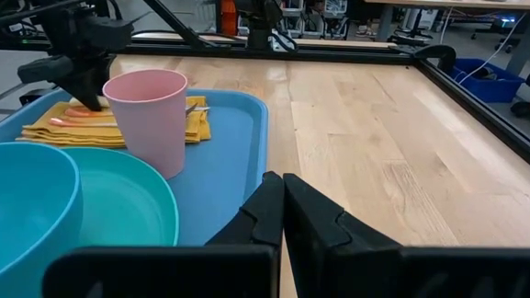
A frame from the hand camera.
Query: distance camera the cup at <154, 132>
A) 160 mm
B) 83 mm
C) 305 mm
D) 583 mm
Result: C
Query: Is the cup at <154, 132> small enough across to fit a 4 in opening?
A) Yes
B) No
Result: A
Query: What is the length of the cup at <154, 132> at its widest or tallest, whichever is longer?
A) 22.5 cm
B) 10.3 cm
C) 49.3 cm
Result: B
